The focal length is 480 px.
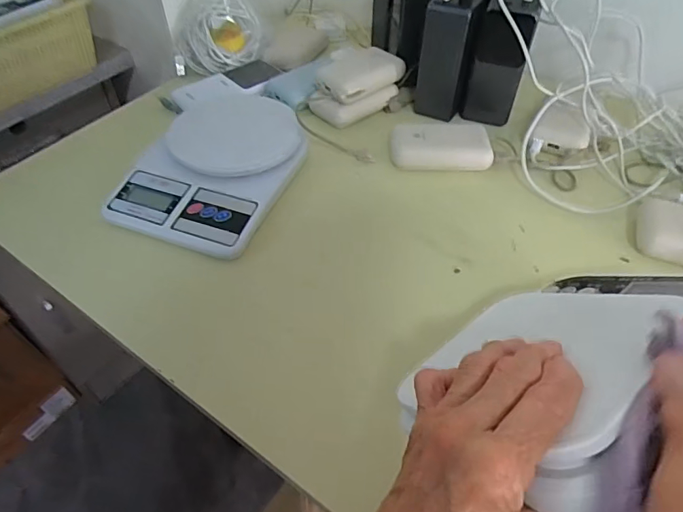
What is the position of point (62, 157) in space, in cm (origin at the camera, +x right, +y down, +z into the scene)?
(-36.8, -13.0, 60.9)

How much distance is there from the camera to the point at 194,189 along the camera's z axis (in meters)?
0.468

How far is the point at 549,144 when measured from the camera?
529mm

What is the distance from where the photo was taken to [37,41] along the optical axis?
2.129 feet

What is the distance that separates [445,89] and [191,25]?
348 millimetres

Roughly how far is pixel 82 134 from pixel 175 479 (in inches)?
30.47

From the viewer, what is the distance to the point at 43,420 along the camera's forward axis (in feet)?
3.505

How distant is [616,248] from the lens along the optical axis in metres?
0.442

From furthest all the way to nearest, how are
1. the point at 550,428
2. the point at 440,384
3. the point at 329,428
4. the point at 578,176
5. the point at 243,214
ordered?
the point at 329,428 → the point at 578,176 → the point at 243,214 → the point at 440,384 → the point at 550,428

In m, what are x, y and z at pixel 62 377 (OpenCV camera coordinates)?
(-0.638, 0.279, 1.056)

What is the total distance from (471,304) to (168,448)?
919mm

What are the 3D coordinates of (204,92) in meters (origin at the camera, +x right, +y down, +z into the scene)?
(-0.173, -0.208, 0.594)

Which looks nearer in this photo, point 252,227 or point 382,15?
point 252,227

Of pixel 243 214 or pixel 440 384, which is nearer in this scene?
pixel 440 384

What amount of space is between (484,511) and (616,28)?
23.71 inches

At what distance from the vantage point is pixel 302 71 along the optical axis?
24.41 inches

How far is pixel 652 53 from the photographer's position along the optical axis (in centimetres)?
59.8

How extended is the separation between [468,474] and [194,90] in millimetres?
556

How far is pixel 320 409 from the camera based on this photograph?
56.3 centimetres

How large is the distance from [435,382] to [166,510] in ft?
3.194

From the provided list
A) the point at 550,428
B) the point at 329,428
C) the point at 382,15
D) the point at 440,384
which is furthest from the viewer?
the point at 382,15

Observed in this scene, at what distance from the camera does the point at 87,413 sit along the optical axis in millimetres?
1115
